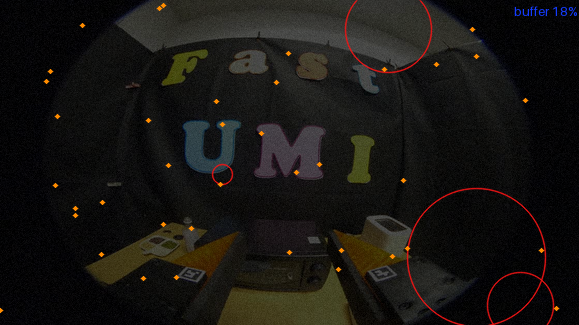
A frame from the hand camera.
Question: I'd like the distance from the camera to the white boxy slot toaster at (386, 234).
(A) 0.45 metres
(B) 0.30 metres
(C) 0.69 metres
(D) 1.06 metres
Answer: A

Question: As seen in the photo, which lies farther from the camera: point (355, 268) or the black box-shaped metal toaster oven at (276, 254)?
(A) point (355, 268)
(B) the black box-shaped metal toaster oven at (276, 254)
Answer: B

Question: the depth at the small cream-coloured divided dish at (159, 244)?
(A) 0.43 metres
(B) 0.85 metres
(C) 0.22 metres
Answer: A

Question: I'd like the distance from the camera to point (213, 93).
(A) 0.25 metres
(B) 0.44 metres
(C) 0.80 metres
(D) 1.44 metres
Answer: C

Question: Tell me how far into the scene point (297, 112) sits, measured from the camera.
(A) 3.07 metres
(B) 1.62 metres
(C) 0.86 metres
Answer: C

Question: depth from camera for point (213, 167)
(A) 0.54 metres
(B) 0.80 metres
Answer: B

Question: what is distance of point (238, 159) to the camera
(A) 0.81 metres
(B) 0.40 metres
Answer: A

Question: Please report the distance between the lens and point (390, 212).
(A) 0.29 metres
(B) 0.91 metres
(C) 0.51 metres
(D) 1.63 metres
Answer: B

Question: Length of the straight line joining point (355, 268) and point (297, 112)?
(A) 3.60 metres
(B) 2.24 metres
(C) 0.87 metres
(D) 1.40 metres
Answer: C

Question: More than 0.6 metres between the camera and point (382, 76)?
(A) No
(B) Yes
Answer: B

